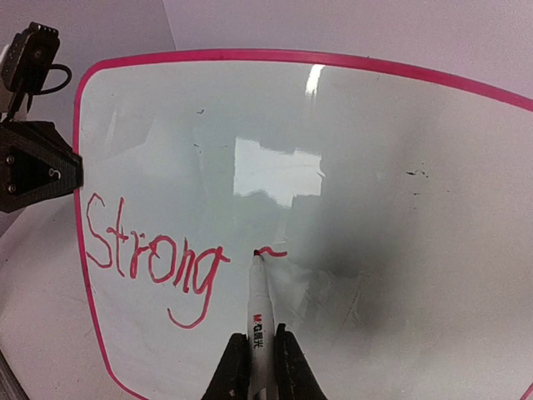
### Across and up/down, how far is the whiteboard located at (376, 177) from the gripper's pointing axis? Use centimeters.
5.1 to the right, 4.1 up

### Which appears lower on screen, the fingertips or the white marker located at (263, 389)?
the white marker located at (263, 389)

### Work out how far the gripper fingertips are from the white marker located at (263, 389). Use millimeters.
33

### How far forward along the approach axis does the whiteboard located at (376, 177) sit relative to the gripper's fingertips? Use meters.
0.055

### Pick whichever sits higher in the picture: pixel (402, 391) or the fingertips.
the fingertips

